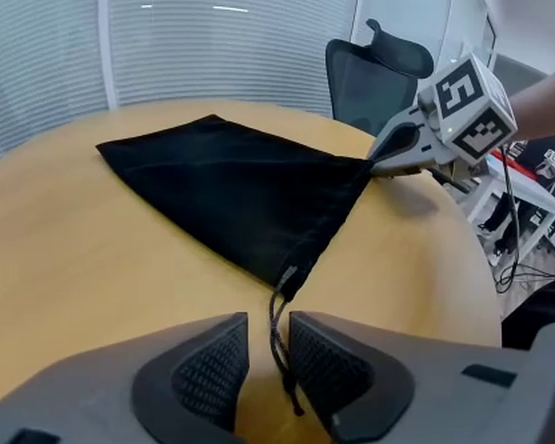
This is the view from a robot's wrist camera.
The camera is separated from the spot at pixel (402, 191) by 25.2 centimeters.
The camera sees the spot at pixel (259, 162) at a depth of 24.7 centimeters.
Measured from the camera, the closer of the spot at pixel (290, 68) and the spot at pixel (118, 292) is the spot at pixel (118, 292).
Looking through the camera, the spot at pixel (230, 115) is about 44.5 centimeters away.
The scene depth at the spot at pixel (423, 312) is 11.8 centimeters.
The photo places the spot at pixel (127, 274) at a depth of 11.0 centimeters.
